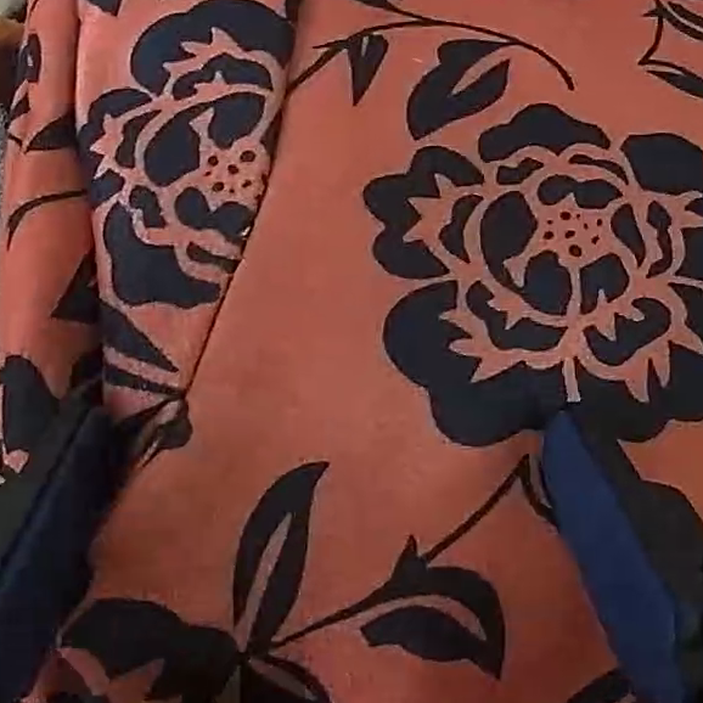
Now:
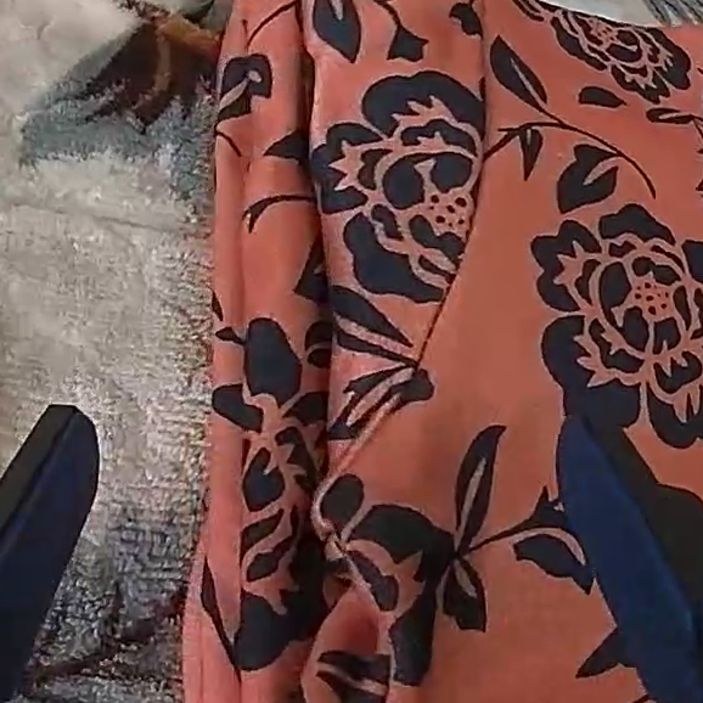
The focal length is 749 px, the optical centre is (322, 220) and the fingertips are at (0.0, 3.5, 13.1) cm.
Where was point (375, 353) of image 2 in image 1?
[135, 385]
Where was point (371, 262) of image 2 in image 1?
[130, 262]
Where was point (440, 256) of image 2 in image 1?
[216, 237]
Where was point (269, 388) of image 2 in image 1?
[21, 443]
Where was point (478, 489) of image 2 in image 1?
[279, 560]
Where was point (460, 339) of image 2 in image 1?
[245, 350]
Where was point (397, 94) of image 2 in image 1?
[170, 38]
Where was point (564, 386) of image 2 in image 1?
[430, 387]
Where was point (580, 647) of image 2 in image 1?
out of view
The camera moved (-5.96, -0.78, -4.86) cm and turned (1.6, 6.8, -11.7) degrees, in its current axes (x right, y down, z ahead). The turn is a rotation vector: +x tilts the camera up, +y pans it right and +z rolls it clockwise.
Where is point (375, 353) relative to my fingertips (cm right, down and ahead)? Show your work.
Same point in image 1: (135, 385)
Lens distortion: small
Without the rotation = (135, 385) rotated by (-1.6, -6.8, 11.7) degrees = (3, 361)
Parallax in x = 3 - 375 = -372 px
Pixels from centre = 3 - 322 = -319 px
Depth = (focal length * move right - pixels from centre * move ahead) / parallax = (749 * (-5.96) - (-319) * (-4.86)) / (-372) = (-4464.04 - 1550.34) / (-372) = -6014.38 / (-372) = 16.2 cm
Right of the camera = (x - centre x) * depth / focal length = (375 - 322) * 16.2 / 749 = 1.1 cm
Down from the camera = (y - centre y) * depth / focal length = (353 - 220) * 16.2 / 749 = 2.9 cm
From the fingertips = (right, down, depth) - fingertips = (1.1, 2.9, 16.2) - (0.0, 3.5, 13.1) = (1.1, -0.6, 3.1) cm
Between the fingers? no
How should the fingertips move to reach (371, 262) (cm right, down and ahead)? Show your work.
Same point in image 1: (130, 262)
Lens distortion: small
Without the rotation = (130, 262) rotated by (-1.6, -6.8, 11.7) degrees = (25, 234)
Parallax in x = 25 - 371 = -346 px
Pixels from centre = 25 - 322 = -297 px
Depth = (focal length * move right - pixels from centre * move ahead) / parallax = (749 * (-5.96) - (-297) * (-4.86)) / (-346) = (-4464.04 - 1443.42) / (-346) = -5907.46 / (-346) = 17.1 cm
Right of the camera = (x - centre x) * depth / focal length = (371 - 322) * 17.1 / 749 = 1.1 cm
Down from the camera = (y - centre y) * depth / focal length = (262 - 220) * 17.1 / 749 = 1.0 cm
From the fingertips = (right, down, depth) - fingertips = (1.1, 1.0, 17.1) - (0.0, 3.5, 13.1) = (1.1, -2.5, 4.0) cm
Between the fingers? no
